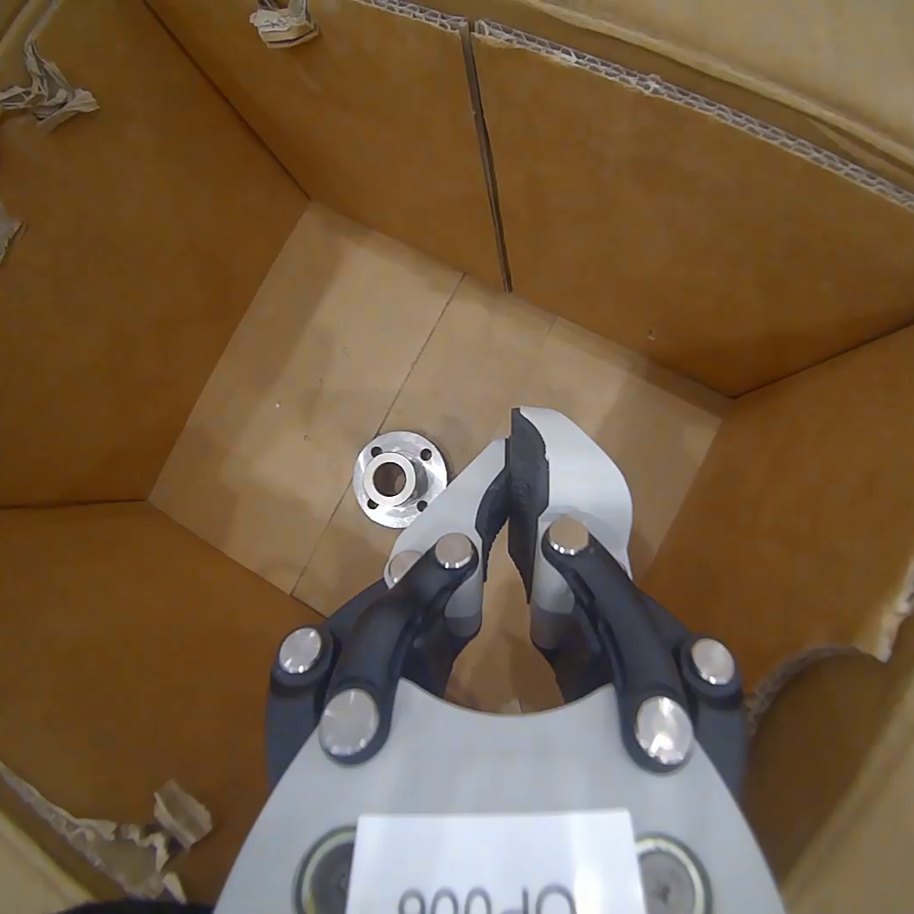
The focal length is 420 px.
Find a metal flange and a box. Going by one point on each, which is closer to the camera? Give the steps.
Metal flange: at (400, 477), depth ~ 23.8 cm
Box: at (635, 260), depth ~ 15.3 cm
Comparison: 15.3 < 23.8
Answer: box
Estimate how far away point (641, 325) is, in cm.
20.1
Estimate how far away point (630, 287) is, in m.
0.17
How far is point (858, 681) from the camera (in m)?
0.08
